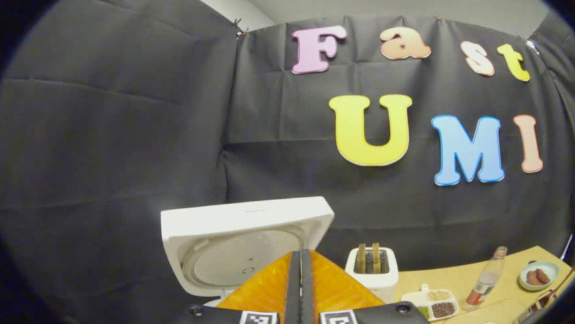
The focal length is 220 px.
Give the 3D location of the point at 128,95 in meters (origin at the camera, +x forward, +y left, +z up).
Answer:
(0.564, 0.575, 0.265)

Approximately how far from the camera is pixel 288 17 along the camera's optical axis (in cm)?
233.0

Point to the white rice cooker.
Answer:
[220, 263]

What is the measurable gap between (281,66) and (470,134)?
962 millimetres

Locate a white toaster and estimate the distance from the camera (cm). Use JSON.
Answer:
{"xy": [372, 268], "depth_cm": 39.8}

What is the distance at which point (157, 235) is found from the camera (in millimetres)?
659

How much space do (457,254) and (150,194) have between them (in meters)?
1.246

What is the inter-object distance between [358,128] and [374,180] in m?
0.244

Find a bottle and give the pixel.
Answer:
[488,276]

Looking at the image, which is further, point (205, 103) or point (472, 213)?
point (205, 103)

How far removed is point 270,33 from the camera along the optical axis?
1.040m

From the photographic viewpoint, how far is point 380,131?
77.9 centimetres

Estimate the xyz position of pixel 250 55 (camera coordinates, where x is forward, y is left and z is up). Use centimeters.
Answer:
(106.7, 22.3, 69.0)

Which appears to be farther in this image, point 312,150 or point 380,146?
point 312,150

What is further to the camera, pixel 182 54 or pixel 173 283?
pixel 182 54

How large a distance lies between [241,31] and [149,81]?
2.710 ft

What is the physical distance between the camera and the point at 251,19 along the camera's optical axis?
1996 millimetres

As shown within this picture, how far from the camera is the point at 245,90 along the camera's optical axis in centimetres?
102.7

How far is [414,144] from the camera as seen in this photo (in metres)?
0.726

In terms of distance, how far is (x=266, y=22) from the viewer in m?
2.308
